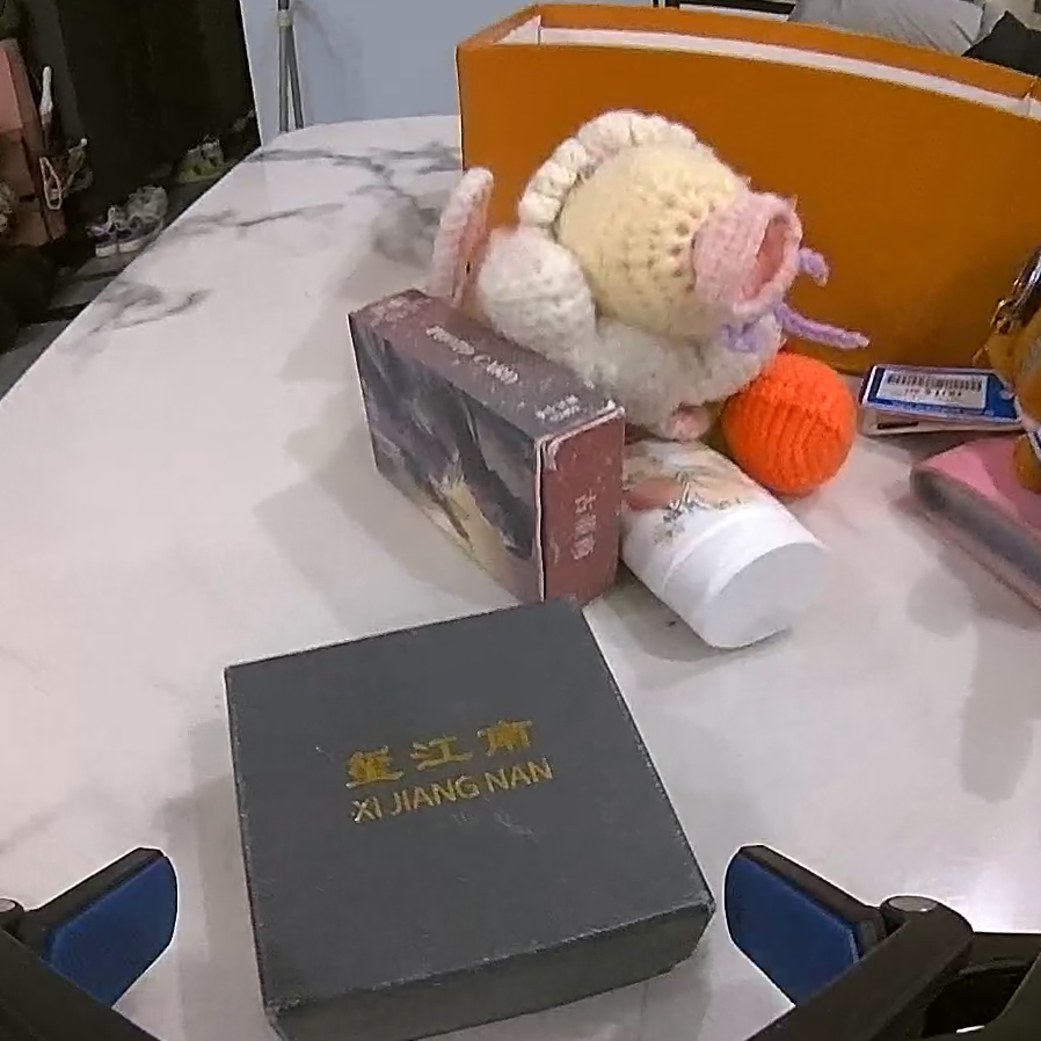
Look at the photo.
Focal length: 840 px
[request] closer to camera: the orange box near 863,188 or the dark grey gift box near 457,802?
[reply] The dark grey gift box.
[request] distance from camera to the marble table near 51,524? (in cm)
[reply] 25.2 centimeters.
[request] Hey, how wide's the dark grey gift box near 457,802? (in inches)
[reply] 2.7 inches.
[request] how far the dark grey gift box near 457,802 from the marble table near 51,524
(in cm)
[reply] 19.0 centimeters.
